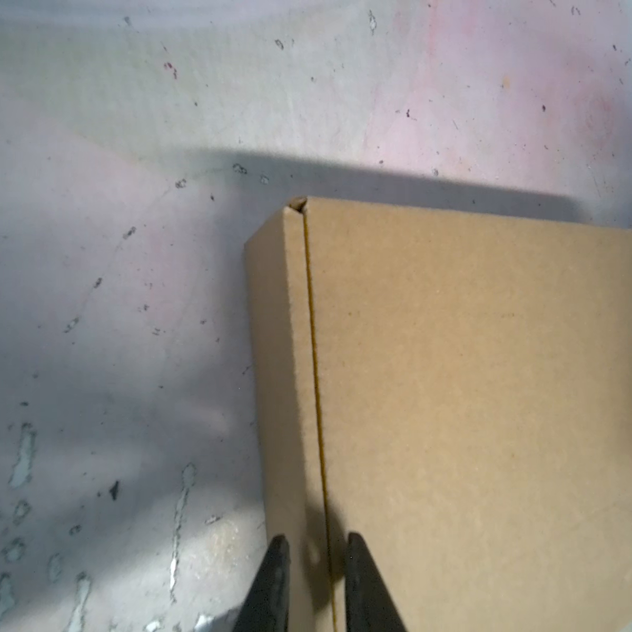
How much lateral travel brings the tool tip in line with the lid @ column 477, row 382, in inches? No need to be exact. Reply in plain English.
Around 2 inches to the right.
